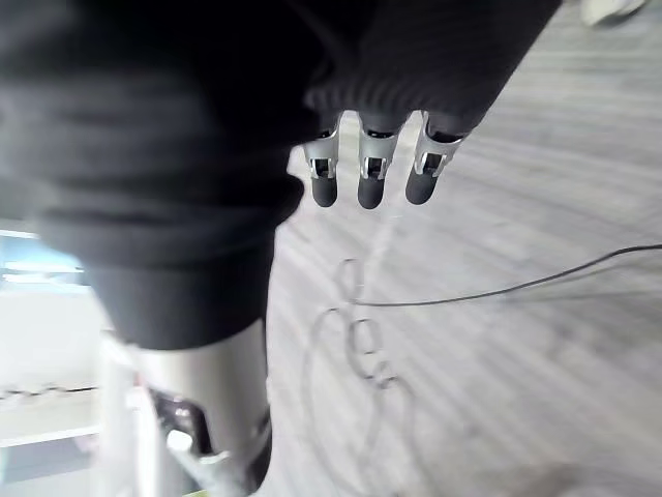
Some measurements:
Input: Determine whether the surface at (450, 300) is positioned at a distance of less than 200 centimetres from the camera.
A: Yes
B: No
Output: A
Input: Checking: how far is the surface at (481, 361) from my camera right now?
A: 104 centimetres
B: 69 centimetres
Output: B
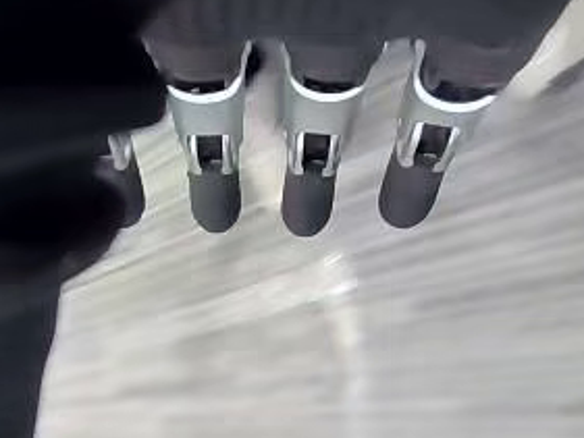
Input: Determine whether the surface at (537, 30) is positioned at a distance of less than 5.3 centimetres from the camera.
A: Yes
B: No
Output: B
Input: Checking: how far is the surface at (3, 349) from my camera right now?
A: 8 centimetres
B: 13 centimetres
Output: A
